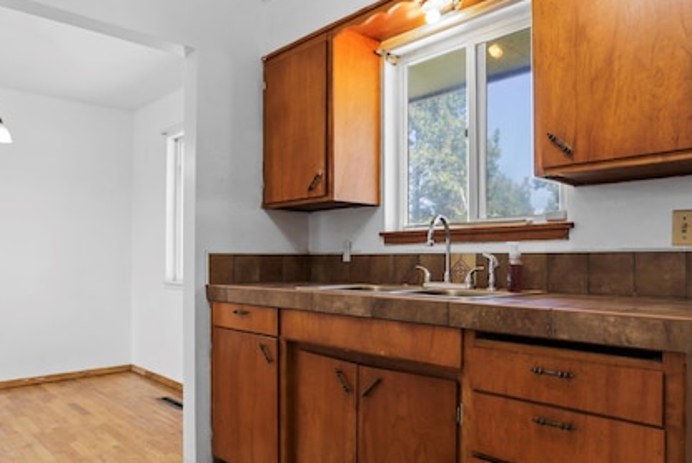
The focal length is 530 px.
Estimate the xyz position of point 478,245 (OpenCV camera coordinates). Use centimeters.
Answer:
(55, 6, 220)

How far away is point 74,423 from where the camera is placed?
3.29m

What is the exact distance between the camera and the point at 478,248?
2200mm

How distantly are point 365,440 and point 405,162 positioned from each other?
1411 millimetres

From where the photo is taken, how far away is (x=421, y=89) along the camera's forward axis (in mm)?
2644

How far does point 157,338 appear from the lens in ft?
14.9

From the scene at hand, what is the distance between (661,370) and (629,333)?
98 mm

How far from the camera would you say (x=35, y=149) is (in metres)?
4.49

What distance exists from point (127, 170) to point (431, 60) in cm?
346

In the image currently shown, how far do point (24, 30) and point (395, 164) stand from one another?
243cm

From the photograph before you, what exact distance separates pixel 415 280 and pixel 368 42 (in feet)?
3.92

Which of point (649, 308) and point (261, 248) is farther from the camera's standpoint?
point (261, 248)

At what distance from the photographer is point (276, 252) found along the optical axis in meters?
2.91

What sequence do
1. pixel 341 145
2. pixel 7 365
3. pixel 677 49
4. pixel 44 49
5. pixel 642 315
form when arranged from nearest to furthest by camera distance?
pixel 642 315, pixel 677 49, pixel 341 145, pixel 44 49, pixel 7 365

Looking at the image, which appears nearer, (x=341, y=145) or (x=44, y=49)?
(x=341, y=145)

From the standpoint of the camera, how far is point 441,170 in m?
2.51

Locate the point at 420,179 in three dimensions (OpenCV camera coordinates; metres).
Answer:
(0.36, -0.25, 2.62)

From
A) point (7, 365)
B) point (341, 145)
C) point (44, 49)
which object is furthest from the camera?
point (7, 365)

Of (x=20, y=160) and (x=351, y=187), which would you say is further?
(x=20, y=160)

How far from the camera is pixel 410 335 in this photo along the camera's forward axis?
1.64m

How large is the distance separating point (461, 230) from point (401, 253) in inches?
15.0

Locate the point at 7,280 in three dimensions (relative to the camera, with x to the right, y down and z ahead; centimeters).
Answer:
(-282, 41, 430)

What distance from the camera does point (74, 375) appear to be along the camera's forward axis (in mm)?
4562
